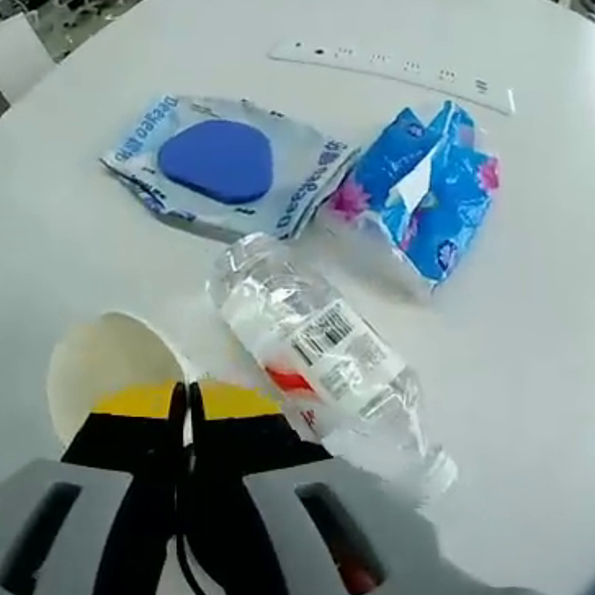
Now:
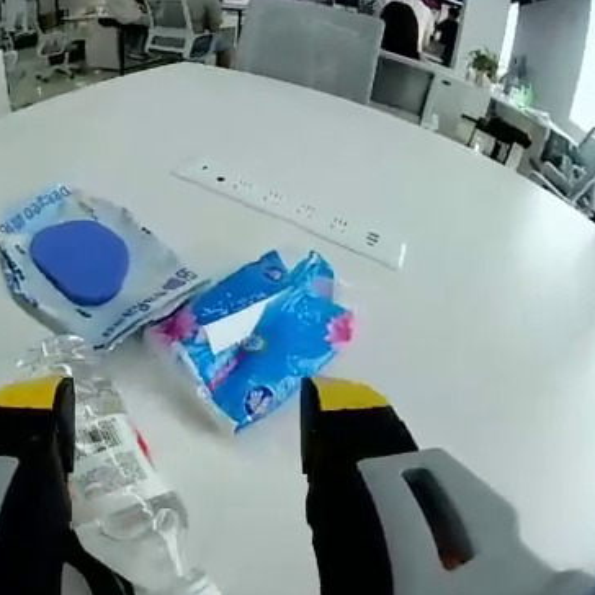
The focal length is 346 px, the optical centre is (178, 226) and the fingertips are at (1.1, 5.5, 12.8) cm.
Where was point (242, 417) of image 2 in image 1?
[439, 275]
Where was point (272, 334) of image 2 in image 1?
[440, 188]
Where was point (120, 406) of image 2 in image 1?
[333, 291]
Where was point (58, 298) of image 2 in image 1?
[211, 205]
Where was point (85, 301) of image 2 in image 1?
[242, 199]
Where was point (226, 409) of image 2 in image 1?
[422, 270]
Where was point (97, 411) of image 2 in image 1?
[315, 304]
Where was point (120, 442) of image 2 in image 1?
[353, 327]
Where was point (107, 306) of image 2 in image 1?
[267, 198]
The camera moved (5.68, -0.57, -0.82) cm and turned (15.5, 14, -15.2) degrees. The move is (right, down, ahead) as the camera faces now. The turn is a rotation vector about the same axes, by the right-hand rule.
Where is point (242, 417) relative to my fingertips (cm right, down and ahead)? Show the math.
Match in image 1: (439, 275)
Lens distortion: too large to triangulate
Depth ~ 18.1 cm
Right of the camera ~ 3.8 cm
Down from the camera ~ 11.4 cm
Offset = (right, down, depth) - fingertips = (3.8, 11.4, 18.1) - (1.1, 5.5, 12.8) = (2.7, 5.9, 5.3) cm
Between the fingers? no
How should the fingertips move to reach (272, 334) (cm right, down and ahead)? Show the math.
Match in image 1: (440, 188)
Lens distortion: too large to triangulate
Depth ~ 22.2 cm
Right of the camera ~ 6.4 cm
Down from the camera ~ 7.4 cm
Offset = (right, down, depth) - fingertips = (6.4, 7.4, 22.2) - (1.1, 5.5, 12.8) = (5.3, 1.9, 9.4) cm
Between the fingers? no
